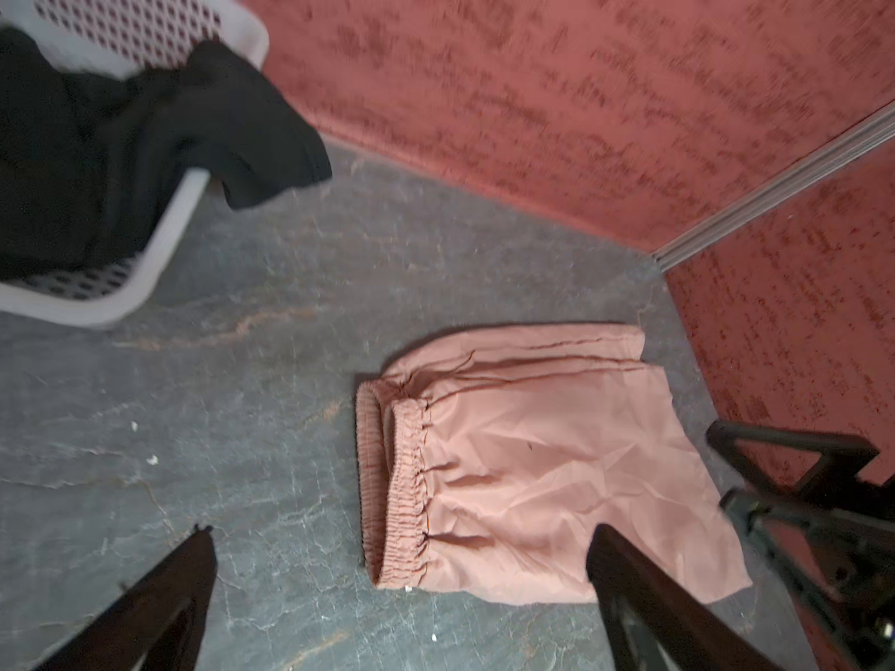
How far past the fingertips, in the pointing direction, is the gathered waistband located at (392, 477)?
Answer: Approx. 16.9 cm.
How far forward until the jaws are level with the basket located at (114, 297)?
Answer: About 15.0 cm.
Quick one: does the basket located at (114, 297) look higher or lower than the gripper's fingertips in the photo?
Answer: The basket located at (114, 297) is higher in the photo.
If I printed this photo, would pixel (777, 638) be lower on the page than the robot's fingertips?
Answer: Yes.
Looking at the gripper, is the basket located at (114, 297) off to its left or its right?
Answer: Left, as far as I can tell.
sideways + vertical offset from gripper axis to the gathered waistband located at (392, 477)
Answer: Shift 0.6 cm left and 15.3 cm down.
